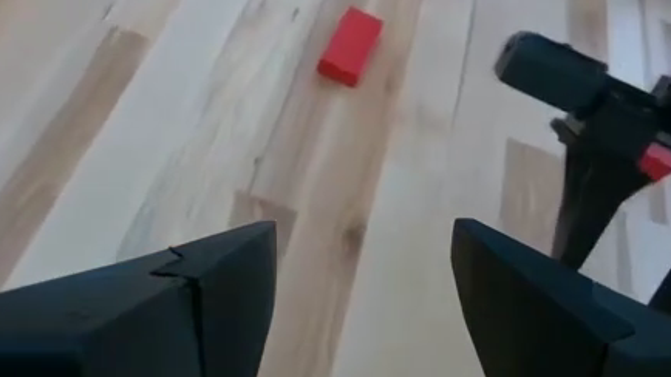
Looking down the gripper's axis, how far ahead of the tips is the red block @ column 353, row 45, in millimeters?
About 273 millimeters.

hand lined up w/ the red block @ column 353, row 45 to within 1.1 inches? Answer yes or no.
Yes.

